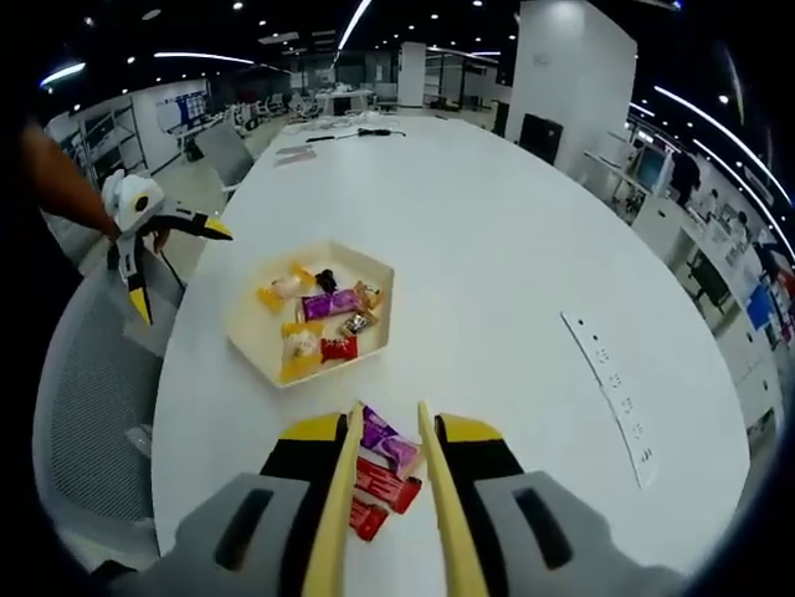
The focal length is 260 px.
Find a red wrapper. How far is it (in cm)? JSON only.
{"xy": [343, 348], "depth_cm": 26.8}
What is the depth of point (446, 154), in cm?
78.2
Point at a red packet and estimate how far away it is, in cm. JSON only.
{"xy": [377, 479], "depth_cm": 18.8}
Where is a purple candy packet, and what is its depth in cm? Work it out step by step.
Location: (345, 301)
Edge pixels: (303, 309), (360, 299)
Apparent size = sqrt((360 - 303)^2 + (309 - 299)^2) = 58 px
Real size ≈ 6.9 cm
Distance = focal length * real size / apparent size = 260 * 6.9 / 58 = 30.9 cm
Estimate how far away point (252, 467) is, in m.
0.192
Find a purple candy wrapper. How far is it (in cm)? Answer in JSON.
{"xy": [381, 440], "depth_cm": 20.8}
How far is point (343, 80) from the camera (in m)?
4.400
